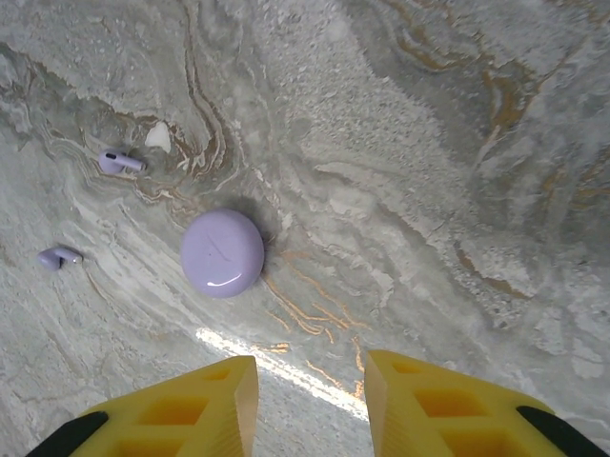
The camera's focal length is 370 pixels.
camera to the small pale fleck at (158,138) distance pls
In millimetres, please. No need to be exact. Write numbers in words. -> two hundred thirty-eight millimetres
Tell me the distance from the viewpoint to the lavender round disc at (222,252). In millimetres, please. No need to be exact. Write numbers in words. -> one hundred ninety-six millimetres
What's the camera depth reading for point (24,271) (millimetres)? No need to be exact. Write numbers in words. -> two hundred eighty-one millimetres
